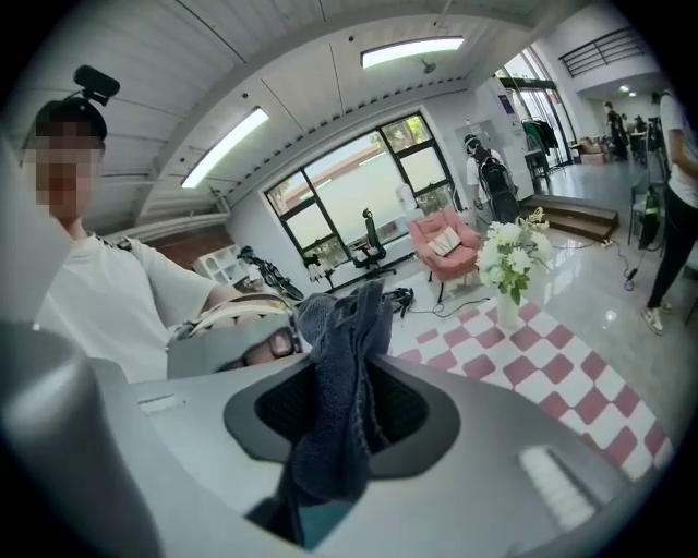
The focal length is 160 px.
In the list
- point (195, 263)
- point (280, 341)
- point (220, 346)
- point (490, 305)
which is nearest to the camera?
point (220, 346)

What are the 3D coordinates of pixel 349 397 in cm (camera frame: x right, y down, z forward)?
(0.3, 7.3, 8.4)

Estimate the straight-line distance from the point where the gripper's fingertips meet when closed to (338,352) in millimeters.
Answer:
19

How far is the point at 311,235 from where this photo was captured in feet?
11.078

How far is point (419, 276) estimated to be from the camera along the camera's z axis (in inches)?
98.36

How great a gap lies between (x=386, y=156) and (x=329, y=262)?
243.1cm

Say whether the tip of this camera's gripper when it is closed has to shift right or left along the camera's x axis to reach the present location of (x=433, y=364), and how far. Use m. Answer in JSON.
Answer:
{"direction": "right", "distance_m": 0.288}

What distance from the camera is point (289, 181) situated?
302.7 cm

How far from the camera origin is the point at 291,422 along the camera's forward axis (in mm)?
69

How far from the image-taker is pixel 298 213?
3.239 meters

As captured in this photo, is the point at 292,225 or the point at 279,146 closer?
the point at 279,146

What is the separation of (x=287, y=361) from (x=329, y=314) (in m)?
0.038

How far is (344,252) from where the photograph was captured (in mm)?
3416

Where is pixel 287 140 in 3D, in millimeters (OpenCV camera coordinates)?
(-998, -2302, 2305)

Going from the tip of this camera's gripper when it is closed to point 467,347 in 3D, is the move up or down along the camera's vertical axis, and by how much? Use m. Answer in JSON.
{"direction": "down", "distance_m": 0.183}

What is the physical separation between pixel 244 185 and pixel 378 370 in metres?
3.887

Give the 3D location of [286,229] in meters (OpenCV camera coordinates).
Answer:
(-1.252, -0.931, 3.333)

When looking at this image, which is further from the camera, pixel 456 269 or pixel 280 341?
pixel 456 269

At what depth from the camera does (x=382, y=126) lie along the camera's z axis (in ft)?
8.241

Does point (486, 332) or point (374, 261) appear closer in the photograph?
point (486, 332)

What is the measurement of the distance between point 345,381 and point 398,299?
6.643 ft

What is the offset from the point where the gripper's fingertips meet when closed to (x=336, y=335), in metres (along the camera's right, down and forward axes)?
(0.002, -0.017, -0.015)

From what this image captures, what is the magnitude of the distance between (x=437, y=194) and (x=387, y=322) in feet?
12.038

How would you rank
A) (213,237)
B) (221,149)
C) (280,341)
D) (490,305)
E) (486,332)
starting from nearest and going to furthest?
(280,341) < (486,332) < (490,305) < (221,149) < (213,237)

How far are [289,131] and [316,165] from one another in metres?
0.885

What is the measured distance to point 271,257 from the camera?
3.364 meters

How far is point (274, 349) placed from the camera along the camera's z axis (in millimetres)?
100
